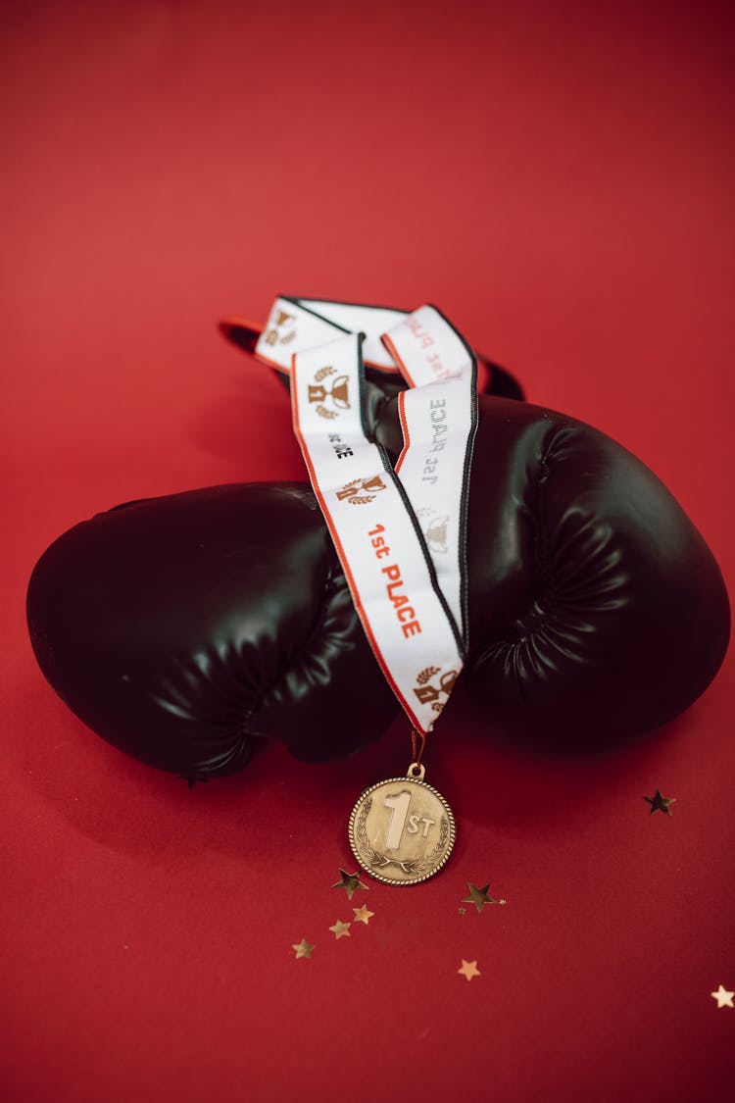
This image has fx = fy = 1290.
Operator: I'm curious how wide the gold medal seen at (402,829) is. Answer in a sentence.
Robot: I'd put it at 4.8 centimetres.
